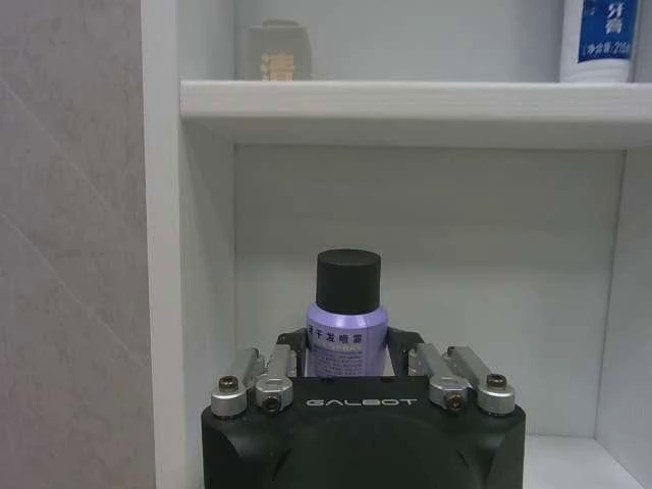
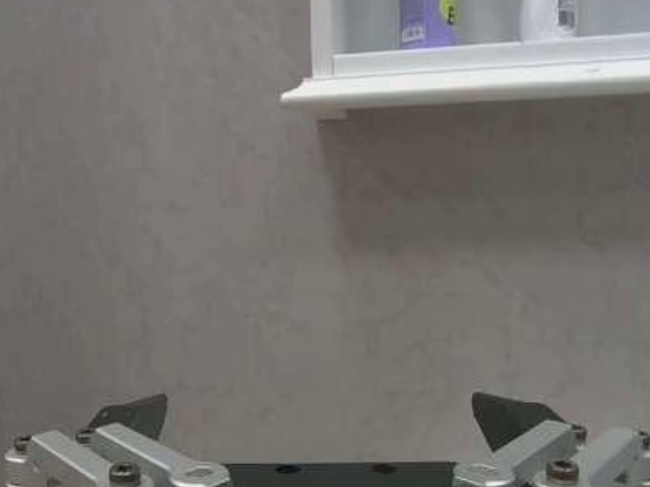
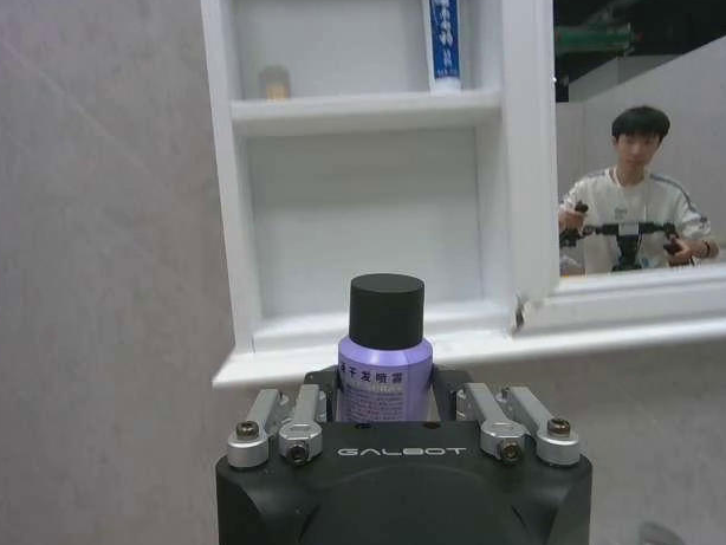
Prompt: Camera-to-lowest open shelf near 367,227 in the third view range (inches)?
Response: Approximately 20.7 in

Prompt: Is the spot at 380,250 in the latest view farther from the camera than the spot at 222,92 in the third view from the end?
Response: Yes

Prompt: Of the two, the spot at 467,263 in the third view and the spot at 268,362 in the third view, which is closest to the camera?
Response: The spot at 268,362 in the third view

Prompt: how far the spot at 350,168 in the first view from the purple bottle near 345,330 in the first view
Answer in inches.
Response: Approximately 5.2 in

